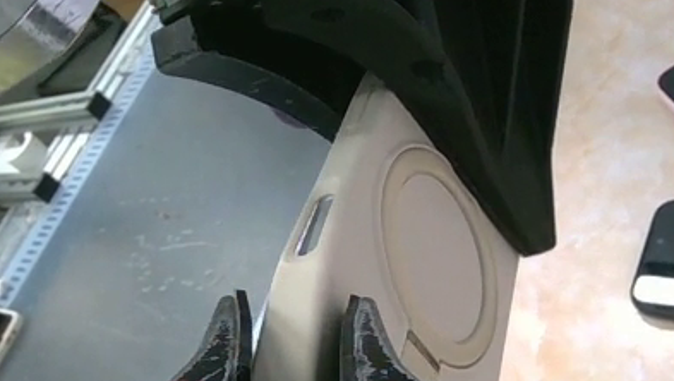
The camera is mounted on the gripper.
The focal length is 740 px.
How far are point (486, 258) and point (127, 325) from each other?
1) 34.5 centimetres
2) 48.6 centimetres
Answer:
2
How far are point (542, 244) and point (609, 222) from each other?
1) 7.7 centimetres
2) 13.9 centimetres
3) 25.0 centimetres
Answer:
3
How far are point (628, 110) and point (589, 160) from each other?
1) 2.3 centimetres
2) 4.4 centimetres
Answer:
2
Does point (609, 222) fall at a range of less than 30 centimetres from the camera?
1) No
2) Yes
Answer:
1
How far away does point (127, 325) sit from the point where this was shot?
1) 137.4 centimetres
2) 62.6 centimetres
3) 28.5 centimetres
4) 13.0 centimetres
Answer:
2
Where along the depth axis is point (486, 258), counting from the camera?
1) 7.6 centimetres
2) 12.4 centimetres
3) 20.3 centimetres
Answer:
3
